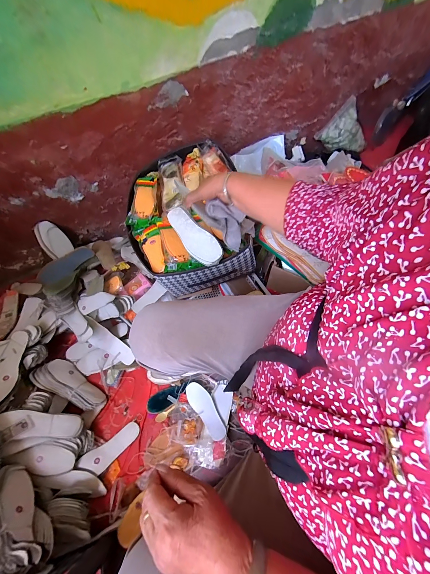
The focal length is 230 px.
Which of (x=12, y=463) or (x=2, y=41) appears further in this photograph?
(x=12, y=463)

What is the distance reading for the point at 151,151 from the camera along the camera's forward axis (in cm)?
87.9

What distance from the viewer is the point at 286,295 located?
44.6 centimetres

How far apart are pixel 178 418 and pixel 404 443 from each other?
2.297ft

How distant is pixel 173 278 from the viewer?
2.070 feet

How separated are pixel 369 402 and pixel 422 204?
14.0 cm

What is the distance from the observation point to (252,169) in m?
1.014

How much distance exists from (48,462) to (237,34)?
1.386 metres

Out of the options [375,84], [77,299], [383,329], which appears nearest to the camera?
[383,329]

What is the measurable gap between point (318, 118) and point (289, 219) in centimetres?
106.2

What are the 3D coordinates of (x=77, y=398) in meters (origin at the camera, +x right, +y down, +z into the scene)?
(-0.433, 0.351, 0.727)

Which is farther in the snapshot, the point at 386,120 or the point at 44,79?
the point at 386,120

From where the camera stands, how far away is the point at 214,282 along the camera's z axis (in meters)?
0.739

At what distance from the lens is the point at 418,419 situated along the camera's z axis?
0.132m

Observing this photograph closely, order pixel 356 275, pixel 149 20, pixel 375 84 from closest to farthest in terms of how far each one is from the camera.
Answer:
pixel 356 275, pixel 149 20, pixel 375 84

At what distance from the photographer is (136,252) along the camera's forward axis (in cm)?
67.4

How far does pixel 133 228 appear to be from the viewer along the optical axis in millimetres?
713

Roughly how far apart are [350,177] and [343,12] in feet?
2.447

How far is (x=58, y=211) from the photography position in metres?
0.892

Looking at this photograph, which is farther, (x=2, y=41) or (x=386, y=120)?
(x=386, y=120)

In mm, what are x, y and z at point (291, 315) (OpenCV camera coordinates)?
(91, 34, 274)

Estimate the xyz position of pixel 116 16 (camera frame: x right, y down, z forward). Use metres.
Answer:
(-0.247, -0.679, 0.579)

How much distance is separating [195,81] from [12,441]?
1.201 meters
